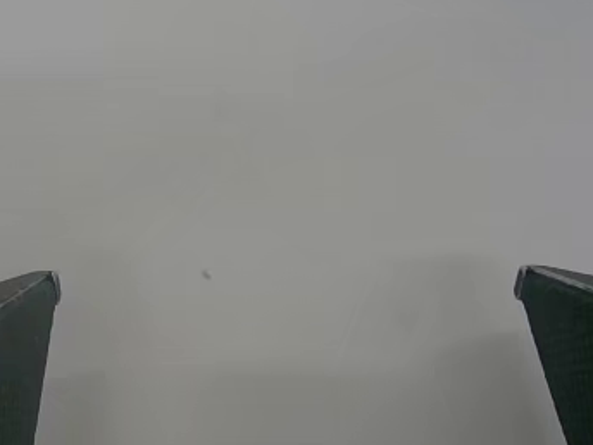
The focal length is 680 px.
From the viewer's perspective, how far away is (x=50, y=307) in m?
0.091

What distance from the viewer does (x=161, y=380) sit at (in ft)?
0.345

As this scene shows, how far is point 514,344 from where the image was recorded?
107 millimetres

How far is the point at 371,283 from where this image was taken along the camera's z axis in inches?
4.46

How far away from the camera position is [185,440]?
0.101 meters

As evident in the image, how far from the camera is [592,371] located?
0.085 m

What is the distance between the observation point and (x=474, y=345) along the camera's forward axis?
0.351 ft

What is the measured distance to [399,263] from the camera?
0.375 feet

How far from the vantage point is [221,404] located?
104mm

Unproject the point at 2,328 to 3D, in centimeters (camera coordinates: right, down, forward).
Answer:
(-3.3, 1.2, 7.3)
